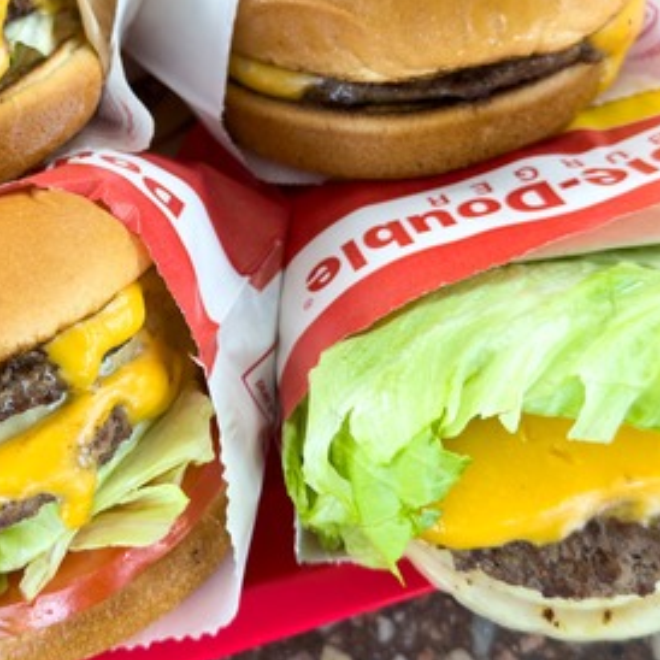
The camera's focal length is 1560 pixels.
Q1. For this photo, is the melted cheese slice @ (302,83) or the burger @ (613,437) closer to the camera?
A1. The burger

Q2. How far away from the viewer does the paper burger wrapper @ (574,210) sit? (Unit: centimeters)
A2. 31.4 cm

